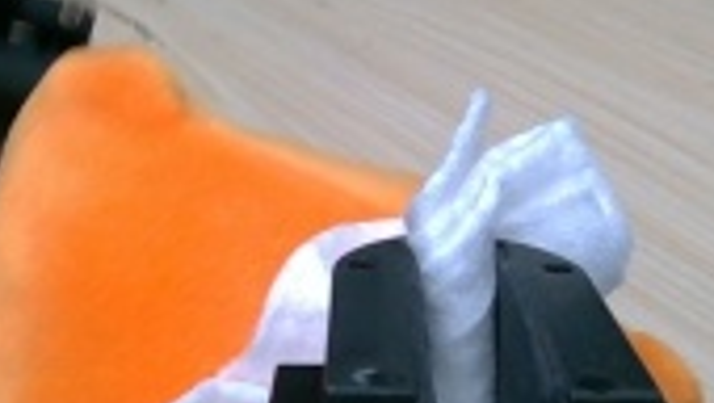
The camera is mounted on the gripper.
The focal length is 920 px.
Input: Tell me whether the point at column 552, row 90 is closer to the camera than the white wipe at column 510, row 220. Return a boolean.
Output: false
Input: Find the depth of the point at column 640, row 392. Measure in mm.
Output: 71 mm
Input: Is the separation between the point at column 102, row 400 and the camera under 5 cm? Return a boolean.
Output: false
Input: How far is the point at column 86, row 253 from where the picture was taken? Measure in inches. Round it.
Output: 5 in
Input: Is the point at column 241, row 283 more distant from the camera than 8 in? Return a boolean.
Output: false
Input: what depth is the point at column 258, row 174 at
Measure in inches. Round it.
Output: 5 in
